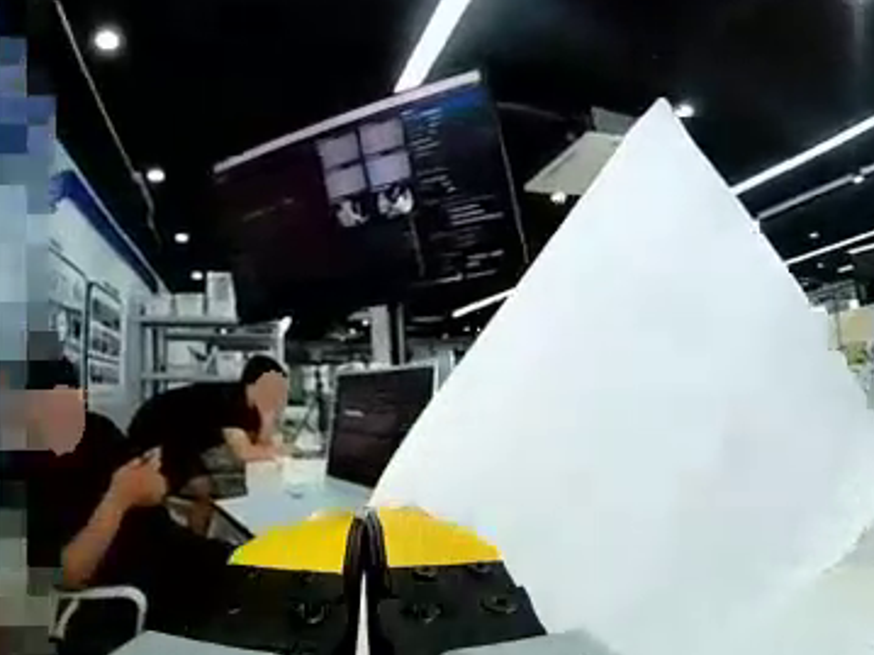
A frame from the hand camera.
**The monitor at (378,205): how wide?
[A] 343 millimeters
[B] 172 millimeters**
[A] 343 millimeters

